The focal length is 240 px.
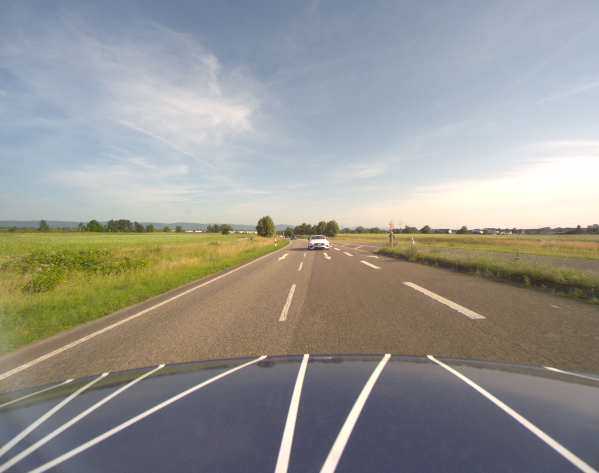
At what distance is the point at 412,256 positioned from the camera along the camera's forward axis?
40.3 feet

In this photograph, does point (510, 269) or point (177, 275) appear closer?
point (510, 269)

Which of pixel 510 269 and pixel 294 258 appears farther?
pixel 294 258

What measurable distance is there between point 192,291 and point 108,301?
2043 millimetres

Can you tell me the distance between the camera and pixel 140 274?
10587mm

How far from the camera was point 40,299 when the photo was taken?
6.97 m

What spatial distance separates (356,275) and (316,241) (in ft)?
48.9

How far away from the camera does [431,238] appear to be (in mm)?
44269

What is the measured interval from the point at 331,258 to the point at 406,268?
599 cm

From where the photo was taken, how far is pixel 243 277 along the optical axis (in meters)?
9.78

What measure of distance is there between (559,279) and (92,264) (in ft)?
54.6

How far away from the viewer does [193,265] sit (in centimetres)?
1312

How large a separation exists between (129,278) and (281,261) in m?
7.53

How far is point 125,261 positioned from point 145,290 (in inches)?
266

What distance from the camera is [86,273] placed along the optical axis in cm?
1055

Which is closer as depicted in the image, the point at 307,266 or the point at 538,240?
the point at 307,266

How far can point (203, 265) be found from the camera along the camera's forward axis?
1376cm

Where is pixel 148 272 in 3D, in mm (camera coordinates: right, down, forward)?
(-6751, 1604, 11030)

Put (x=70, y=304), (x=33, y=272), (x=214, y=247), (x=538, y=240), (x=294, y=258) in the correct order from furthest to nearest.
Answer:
(x=538, y=240) → (x=214, y=247) → (x=294, y=258) → (x=33, y=272) → (x=70, y=304)

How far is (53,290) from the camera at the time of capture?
303 inches

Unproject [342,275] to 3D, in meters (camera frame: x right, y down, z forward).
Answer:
(1.72, 1.52, 9.36)

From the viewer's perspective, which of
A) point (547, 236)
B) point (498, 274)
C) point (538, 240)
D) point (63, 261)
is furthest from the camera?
point (547, 236)

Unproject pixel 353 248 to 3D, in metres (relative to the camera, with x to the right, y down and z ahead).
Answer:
(5.73, 1.25, 24.87)
